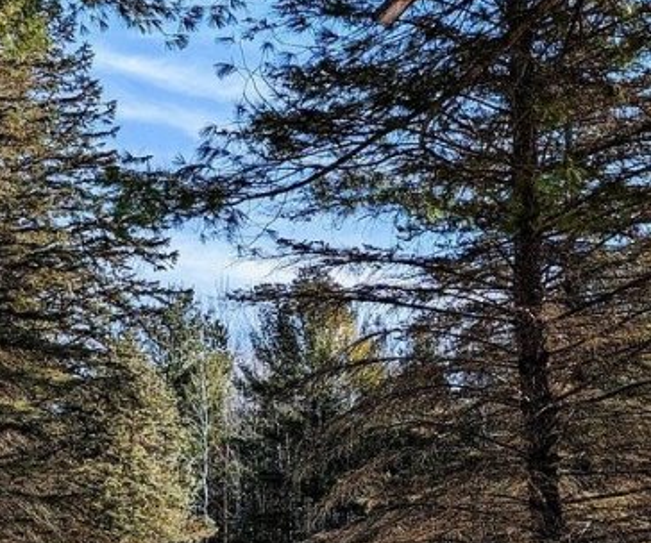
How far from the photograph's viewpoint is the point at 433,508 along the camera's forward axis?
999 cm

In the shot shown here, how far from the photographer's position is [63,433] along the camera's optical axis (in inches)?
582

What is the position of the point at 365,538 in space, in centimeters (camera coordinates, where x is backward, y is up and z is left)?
(-1052, -310, -46)

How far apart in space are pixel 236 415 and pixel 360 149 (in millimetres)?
40076

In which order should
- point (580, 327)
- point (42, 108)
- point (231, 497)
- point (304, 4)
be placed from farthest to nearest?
point (231, 497) > point (42, 108) > point (580, 327) > point (304, 4)

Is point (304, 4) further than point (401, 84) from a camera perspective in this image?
Yes

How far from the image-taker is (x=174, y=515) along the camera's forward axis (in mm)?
21049

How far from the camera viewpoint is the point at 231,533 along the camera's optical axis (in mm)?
40130

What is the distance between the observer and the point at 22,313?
1325 cm

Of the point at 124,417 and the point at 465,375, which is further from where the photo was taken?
the point at 124,417

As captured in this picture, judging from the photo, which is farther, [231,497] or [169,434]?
[231,497]

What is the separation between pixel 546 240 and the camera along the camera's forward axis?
10.3 meters

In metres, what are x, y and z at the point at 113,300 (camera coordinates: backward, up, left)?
(-15.66, -0.52, 3.59)

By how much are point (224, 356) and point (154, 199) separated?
34.2 metres

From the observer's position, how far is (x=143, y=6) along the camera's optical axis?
5563 millimetres

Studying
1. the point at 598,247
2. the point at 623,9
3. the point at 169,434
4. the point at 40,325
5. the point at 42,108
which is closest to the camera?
the point at 623,9

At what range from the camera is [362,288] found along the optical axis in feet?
29.9

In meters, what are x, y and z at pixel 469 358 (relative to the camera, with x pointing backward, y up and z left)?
(-10.04, -0.95, -1.54)

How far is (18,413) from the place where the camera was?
13.2 meters

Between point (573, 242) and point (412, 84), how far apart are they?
14.2 feet

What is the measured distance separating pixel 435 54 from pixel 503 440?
5467mm

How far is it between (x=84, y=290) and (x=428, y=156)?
9850 millimetres

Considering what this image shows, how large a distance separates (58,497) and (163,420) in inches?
320
